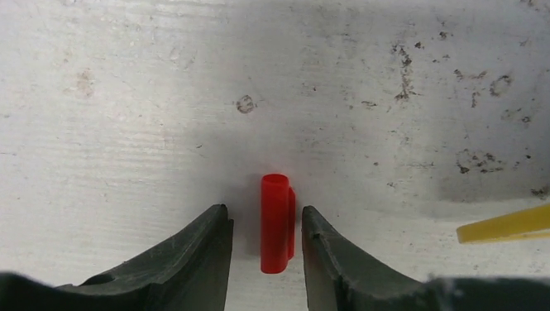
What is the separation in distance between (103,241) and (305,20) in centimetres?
12.1

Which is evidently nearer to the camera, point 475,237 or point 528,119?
point 475,237

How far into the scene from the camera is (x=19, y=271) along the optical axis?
0.154 metres

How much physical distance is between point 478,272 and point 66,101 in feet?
0.635

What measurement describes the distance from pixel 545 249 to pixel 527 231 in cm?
10.2

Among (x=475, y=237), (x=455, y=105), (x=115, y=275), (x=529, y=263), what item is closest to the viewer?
(x=115, y=275)

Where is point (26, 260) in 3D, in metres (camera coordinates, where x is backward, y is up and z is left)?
(-0.152, -0.045, 0.108)

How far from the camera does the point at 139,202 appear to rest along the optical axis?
14.6 cm

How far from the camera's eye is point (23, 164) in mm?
138

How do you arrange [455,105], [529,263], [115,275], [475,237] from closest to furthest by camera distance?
[115,275], [475,237], [455,105], [529,263]

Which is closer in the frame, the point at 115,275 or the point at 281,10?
the point at 115,275

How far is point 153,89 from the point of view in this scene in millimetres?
132

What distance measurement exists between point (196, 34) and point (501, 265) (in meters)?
0.171

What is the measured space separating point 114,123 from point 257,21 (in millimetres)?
65

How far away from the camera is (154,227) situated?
0.493 ft

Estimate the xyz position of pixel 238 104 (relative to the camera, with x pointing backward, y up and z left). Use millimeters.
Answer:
(-135, 19, 14)

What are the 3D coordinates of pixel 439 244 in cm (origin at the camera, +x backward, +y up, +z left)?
(-16.1, -4.1, -7.5)

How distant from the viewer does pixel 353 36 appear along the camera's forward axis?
130 mm

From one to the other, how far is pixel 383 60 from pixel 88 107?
0.110 m

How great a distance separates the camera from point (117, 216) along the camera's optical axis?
148 mm

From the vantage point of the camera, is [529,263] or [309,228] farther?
[529,263]

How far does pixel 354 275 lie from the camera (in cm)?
7.6

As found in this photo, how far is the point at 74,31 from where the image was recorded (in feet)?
0.407
